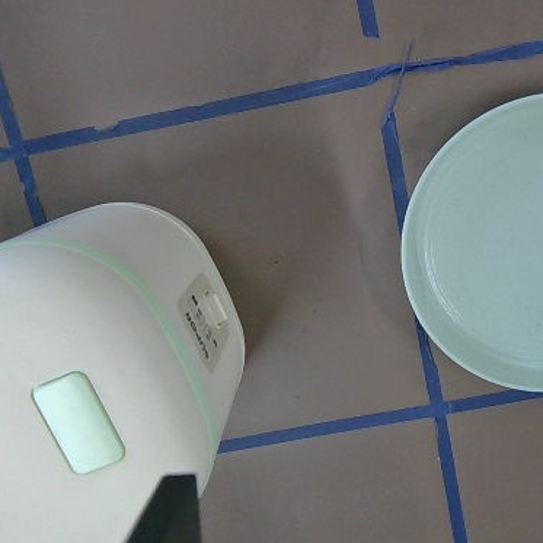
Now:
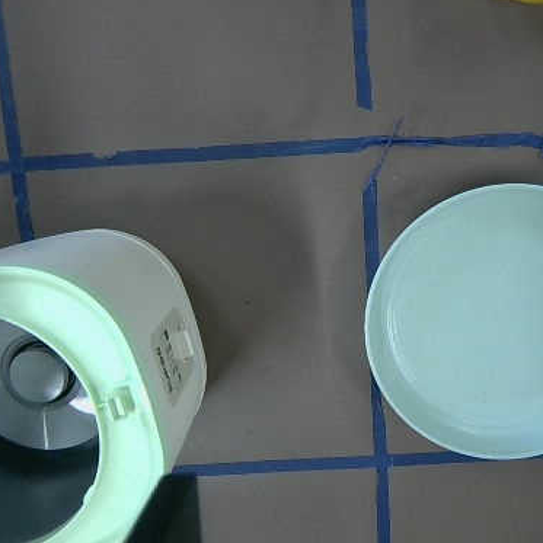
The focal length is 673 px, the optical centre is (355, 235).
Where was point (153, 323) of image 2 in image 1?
[179, 290]
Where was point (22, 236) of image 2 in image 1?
[35, 221]
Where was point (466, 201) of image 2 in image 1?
[493, 121]
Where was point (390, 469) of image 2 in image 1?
[449, 416]
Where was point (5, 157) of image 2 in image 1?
[5, 144]
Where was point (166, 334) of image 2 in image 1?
[194, 299]
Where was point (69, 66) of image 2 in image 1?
[55, 37]
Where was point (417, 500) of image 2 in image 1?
[481, 445]
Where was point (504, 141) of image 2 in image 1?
[526, 51]
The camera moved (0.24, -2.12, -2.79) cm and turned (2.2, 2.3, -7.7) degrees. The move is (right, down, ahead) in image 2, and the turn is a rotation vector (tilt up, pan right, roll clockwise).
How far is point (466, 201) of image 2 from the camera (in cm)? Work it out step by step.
Match in image 1: (493, 121)
Lens distortion: small
Without the rotation = (493, 121) rotated by (-2.2, -2.3, 7.7) degrees = (477, 166)
Shift in y = 166 - 201 = -35 px
Pixels from centre = 166 - 235 = -69 px
Depth = (focal length * move down - pixels from centre * move ahead) / shift = (673 * (-2.12) - (-69) * (-2.79)) / (-35) = (-1426.76 - 192.51) / (-35) = -1619.27 / (-35) = 46.3 cm
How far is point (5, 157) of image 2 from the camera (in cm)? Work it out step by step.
Match in image 1: (5, 144)
Lens distortion: small
Without the rotation = (5, 144) rotated by (-2.2, -2.3, 7.7) degrees = (-14, 120)
Shift in y = 120 - 157 = -37 px
Pixels from centre = 120 - 235 = -115 px
Depth = (focal length * move down - pixels from centre * move ahead) / shift = (673 * (-2.12) - (-115) * (-2.79)) / (-37) = (-1426.76 - 320.85) / (-37) = -1747.61 / (-37) = 47.2 cm
